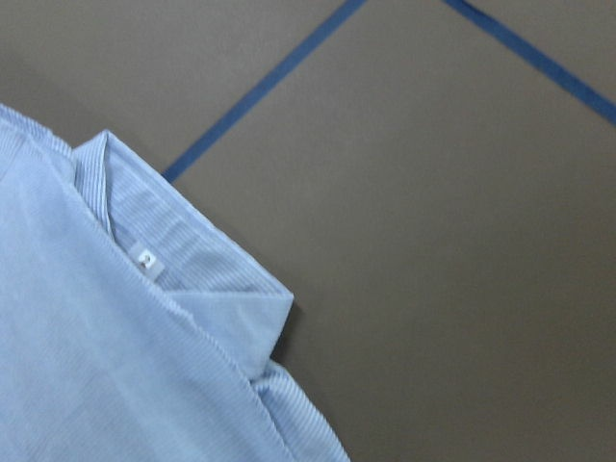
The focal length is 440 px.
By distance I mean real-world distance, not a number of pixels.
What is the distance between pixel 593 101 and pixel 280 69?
0.582ft

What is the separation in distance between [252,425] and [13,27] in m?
0.326

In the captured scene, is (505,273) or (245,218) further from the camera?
(245,218)

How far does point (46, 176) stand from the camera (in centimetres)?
28.0

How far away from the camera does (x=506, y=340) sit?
220mm

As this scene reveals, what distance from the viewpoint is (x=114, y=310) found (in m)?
0.250

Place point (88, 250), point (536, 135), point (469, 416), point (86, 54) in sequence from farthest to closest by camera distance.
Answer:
point (86, 54)
point (88, 250)
point (536, 135)
point (469, 416)

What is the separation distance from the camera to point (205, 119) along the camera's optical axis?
27.7 centimetres

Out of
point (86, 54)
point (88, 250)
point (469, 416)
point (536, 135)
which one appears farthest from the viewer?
point (86, 54)

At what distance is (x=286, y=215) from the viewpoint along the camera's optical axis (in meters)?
0.253

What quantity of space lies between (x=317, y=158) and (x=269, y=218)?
0.045 meters

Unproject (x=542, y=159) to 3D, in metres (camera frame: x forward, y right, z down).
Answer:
(0.237, 0.124, -0.037)

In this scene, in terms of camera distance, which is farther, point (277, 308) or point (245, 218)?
point (245, 218)

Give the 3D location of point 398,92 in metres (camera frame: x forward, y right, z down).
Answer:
(0.260, 0.052, -0.080)

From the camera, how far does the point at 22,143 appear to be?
29.2 centimetres

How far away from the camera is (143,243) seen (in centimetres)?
25.4

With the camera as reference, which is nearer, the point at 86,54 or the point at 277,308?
the point at 277,308

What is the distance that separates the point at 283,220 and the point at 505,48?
0.528ft

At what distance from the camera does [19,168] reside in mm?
287

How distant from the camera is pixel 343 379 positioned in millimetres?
229

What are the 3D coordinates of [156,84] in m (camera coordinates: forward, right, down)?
(0.290, -0.099, -0.095)

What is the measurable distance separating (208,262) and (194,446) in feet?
0.312

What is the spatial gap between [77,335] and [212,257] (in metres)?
0.091
